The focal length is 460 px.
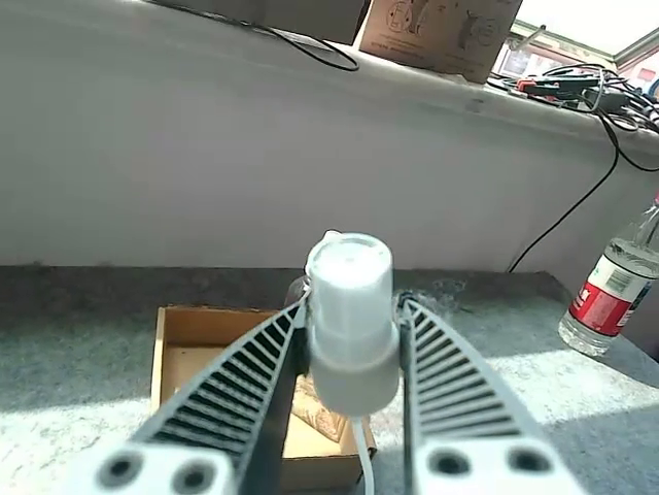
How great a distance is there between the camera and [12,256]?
1.495ft

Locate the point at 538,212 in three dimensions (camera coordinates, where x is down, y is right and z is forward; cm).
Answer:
(-5.2, 31.5, 70.5)

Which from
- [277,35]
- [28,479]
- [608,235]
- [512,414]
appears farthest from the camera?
[608,235]

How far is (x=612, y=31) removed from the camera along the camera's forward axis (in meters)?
1.27

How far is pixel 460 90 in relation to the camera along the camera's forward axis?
513mm

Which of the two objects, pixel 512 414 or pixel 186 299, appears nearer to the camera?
pixel 512 414

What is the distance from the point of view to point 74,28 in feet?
1.22

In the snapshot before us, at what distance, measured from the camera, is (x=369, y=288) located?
0.11 meters

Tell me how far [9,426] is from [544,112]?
0.61m

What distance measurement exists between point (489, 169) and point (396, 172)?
0.14 meters

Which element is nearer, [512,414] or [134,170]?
[512,414]

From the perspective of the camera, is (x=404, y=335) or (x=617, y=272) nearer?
(x=404, y=335)

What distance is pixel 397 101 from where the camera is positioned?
51.7cm

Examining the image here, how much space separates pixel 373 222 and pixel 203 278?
0.733ft

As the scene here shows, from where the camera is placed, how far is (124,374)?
378mm

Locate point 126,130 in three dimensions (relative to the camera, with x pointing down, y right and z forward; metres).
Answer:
(-0.108, -0.188, 0.432)

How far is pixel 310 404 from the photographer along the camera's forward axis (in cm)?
39.9

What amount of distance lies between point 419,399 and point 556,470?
30mm

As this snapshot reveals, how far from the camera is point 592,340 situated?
585mm

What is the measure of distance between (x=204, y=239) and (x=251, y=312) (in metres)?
0.14

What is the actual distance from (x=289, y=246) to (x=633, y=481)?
418 mm

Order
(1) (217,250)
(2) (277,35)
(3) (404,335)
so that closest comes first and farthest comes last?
1. (3) (404,335)
2. (2) (277,35)
3. (1) (217,250)

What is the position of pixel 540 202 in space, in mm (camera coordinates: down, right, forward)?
(-66, 314, 695)
